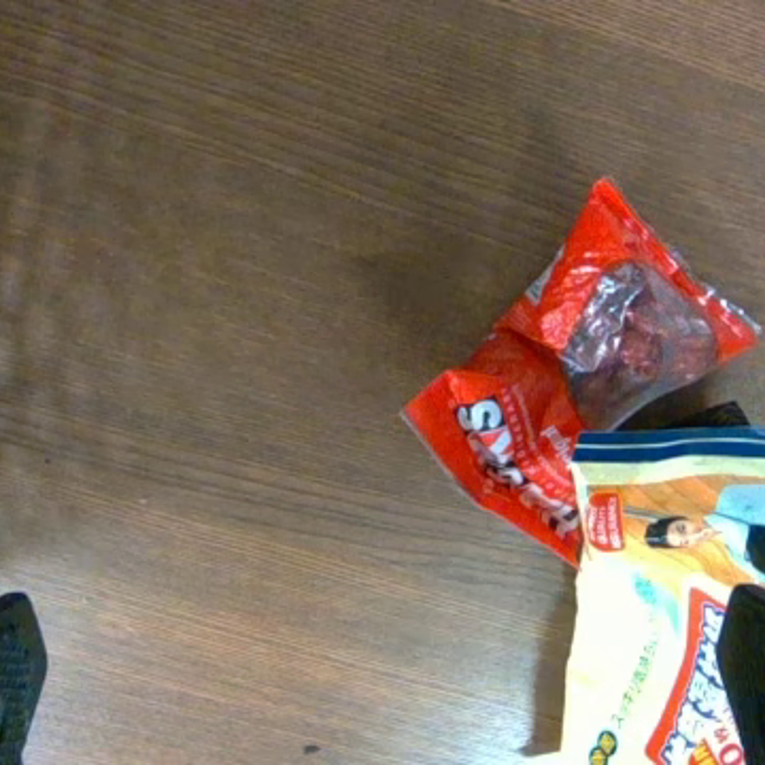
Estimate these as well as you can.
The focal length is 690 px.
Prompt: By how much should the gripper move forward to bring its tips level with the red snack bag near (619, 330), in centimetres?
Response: Close to 21.7 centimetres.

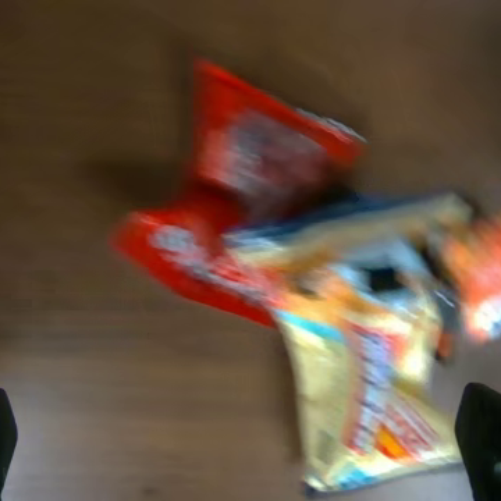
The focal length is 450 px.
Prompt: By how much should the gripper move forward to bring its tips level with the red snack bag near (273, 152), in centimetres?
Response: Close to 22.5 centimetres.

